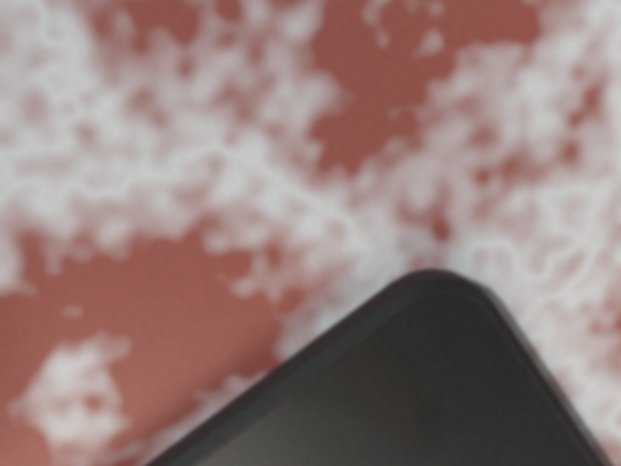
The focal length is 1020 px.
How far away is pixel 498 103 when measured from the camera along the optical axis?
158mm

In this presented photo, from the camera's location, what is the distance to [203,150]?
14.8 centimetres

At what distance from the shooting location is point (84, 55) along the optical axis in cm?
14.1

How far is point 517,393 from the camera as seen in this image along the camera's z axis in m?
0.16

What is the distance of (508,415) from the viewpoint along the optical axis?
0.534ft

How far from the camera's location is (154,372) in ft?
0.51

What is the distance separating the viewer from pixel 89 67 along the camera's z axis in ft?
0.46
